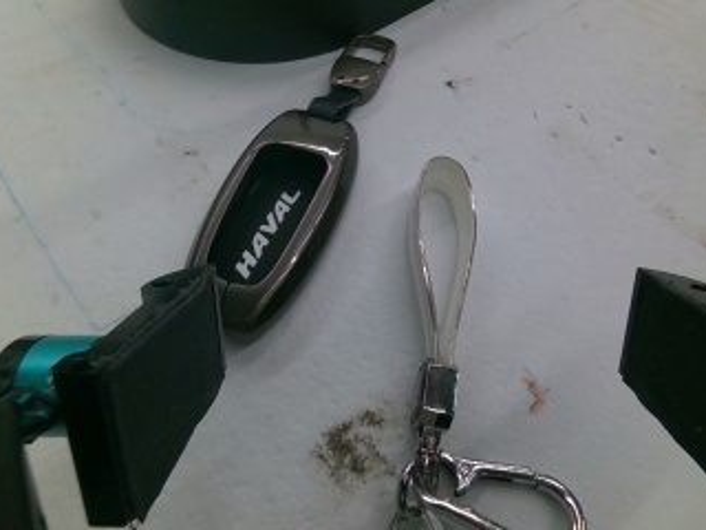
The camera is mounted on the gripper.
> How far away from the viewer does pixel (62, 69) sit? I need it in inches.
Its depth is about 8.4 inches.
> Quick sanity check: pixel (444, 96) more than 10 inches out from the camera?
no
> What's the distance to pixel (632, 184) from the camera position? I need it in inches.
Somewhere near 7.1 inches.
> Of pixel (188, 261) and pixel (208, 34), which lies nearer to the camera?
Pixel (188, 261) is in front.
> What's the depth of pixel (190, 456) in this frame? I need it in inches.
5.2 inches, roughly.
